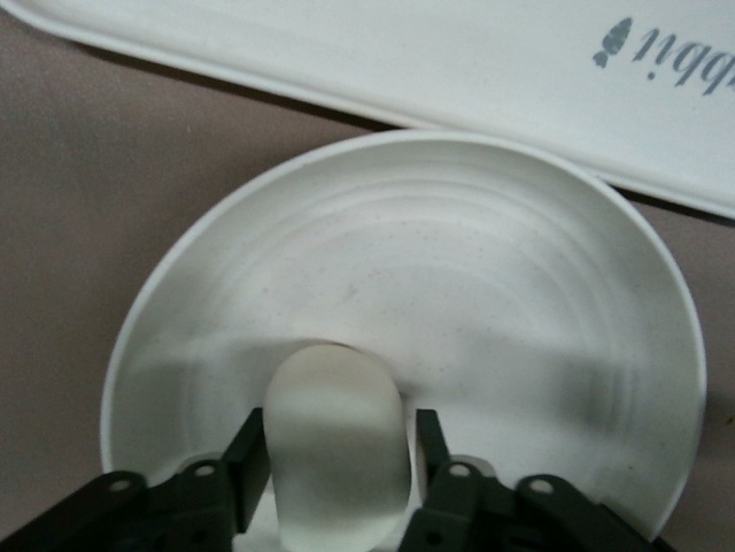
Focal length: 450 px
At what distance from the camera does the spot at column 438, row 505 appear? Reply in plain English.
From the viewpoint of this photo, the spot at column 438, row 505 is 96 mm away.
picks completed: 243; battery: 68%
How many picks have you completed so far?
You asked about completed picks, and I have done 243 of them.
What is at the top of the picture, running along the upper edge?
It is a white tray-like item with rounded corners and grey printing on it.
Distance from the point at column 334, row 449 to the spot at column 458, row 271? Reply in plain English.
Taking depth into account, the spot at column 458, row 271 and the point at column 334, row 449 are 70 mm apart.
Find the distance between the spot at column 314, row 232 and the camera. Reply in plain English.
Looking through the camera, the spot at column 314, row 232 is about 142 mm away.
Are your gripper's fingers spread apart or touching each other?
They are spread apart, with a pale rounded object between them.
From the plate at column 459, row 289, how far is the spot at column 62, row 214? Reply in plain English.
The distance of the plate at column 459, row 289 from the spot at column 62, row 214 is about 131 mm.
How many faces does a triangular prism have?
A triangular prism has five faces.
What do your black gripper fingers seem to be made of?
They seem to be made of black plastic.
